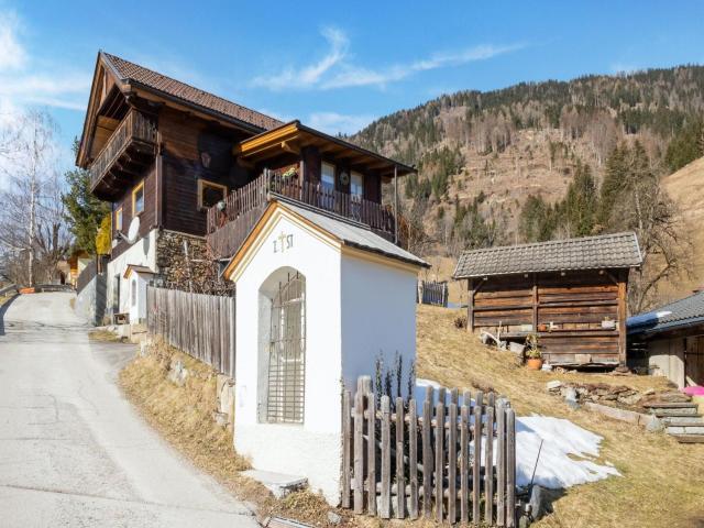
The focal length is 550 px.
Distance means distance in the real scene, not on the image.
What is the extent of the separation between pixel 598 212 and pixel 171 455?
182ft

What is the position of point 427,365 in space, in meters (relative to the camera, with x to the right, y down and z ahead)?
(1.92, 2.59, 14.03)

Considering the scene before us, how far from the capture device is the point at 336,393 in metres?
6.95

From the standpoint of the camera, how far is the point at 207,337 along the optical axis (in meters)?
11.0

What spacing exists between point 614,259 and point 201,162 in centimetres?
1511

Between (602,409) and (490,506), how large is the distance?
8699mm

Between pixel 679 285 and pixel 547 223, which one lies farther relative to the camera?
pixel 547 223

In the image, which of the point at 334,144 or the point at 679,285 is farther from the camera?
the point at 679,285

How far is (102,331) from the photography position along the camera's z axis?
20.1 m

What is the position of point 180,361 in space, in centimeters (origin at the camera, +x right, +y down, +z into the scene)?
(-363, 207, 1170)

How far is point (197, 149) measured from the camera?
21.2 m

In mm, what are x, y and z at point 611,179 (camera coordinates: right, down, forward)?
(26870, -8729, 57188)

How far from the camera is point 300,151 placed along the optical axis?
2092 centimetres

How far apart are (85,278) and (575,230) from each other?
47.0 metres

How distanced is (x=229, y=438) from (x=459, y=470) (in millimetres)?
3957

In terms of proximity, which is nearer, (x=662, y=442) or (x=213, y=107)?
(x=662, y=442)

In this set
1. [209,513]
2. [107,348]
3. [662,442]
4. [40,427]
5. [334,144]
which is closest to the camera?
[209,513]

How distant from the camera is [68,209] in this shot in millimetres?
35875

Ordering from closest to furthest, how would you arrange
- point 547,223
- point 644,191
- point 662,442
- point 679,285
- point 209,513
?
point 209,513 < point 662,442 < point 644,191 < point 679,285 < point 547,223

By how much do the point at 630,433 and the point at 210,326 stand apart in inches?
367

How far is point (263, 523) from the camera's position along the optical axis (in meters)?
6.50

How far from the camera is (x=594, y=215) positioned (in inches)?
2233

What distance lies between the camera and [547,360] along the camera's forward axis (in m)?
18.6
